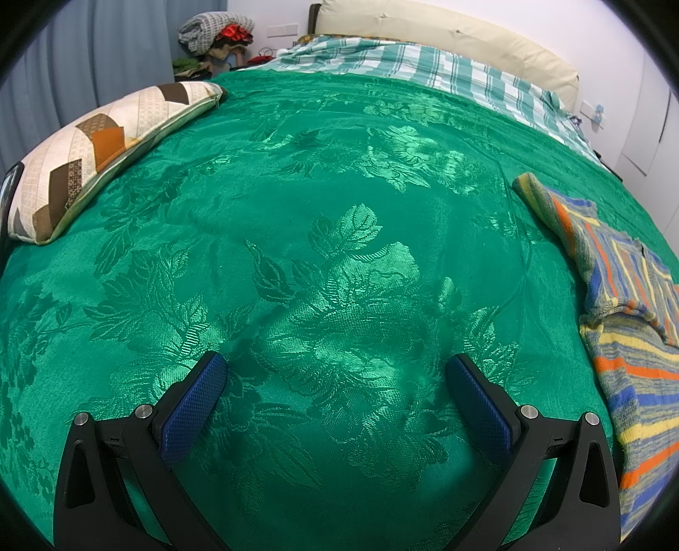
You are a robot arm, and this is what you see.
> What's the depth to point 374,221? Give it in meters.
0.145 meters.
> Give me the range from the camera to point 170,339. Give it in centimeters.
9.7 centimeters.
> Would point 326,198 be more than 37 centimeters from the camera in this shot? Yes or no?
No.
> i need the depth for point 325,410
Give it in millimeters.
86 millimeters.
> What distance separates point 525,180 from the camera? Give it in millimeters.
175 millimeters.
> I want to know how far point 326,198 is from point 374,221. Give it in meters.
0.034 meters.
